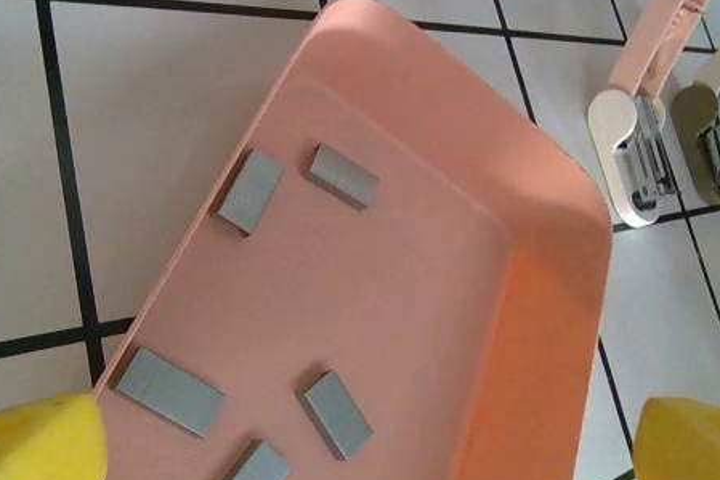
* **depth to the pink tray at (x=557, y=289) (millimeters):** 230
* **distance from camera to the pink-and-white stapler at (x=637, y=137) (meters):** 0.30
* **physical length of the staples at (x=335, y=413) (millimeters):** 24
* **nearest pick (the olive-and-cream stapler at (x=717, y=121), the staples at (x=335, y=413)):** staples
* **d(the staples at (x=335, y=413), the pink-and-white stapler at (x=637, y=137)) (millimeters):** 198
